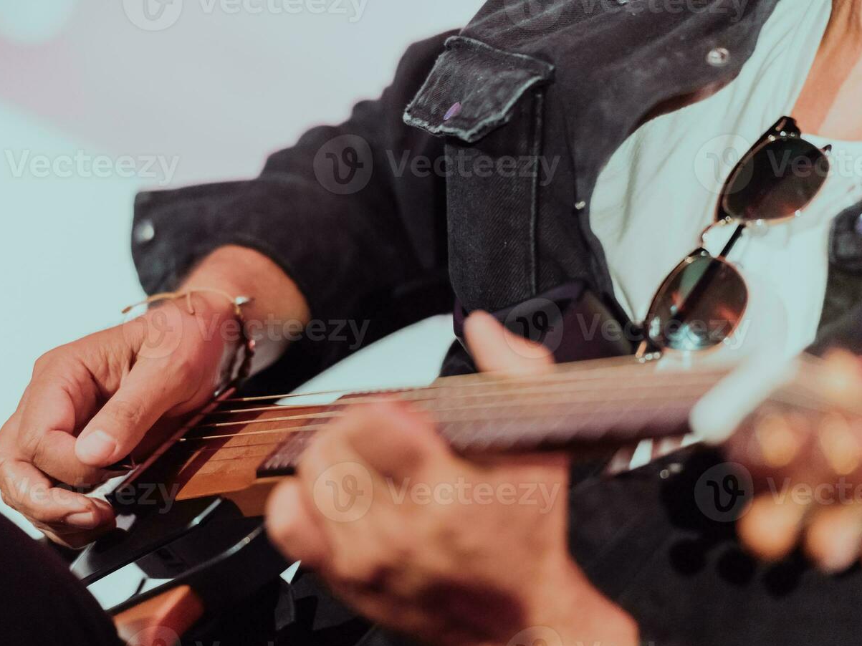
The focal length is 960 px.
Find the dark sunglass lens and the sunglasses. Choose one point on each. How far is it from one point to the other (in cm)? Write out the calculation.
Dark sunglass lens: at (775, 181), depth ≈ 44.5 cm
Sunglasses: at (740, 205), depth ≈ 45.4 cm
Offset in the image plane ≈ 1.6 cm
Depth offset = 45.4 − 44.5 = 0.9 cm
Distance = √(offset in the image plane² + depth offset²) = √(1.6² + 0.9²) = 1.8 cm
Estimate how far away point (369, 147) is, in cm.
58.2
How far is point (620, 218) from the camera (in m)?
0.482
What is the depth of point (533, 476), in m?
0.355
